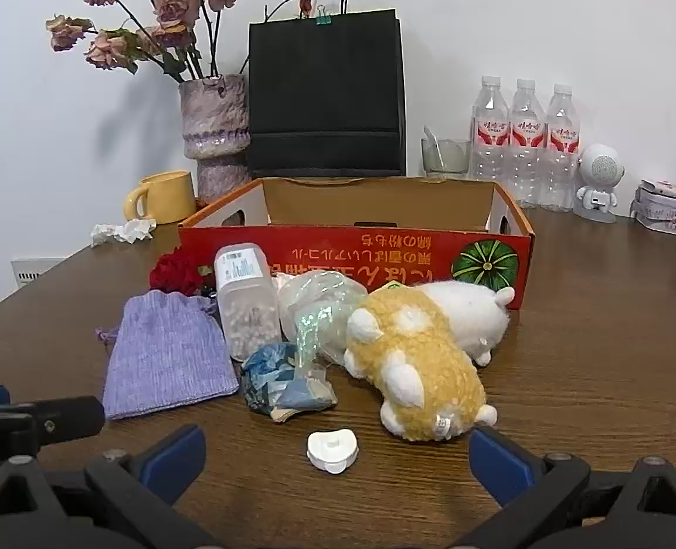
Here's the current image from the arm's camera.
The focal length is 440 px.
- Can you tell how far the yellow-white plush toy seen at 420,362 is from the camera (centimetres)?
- 22.1 centimetres
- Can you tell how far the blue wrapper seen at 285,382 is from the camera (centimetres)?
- 25.9 centimetres
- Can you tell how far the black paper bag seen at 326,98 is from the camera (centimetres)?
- 66.6 centimetres
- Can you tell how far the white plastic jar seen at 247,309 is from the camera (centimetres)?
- 30.1 centimetres
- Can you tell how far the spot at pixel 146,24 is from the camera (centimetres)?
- 77.6 centimetres
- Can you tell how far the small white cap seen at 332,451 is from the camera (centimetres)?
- 22.0 centimetres
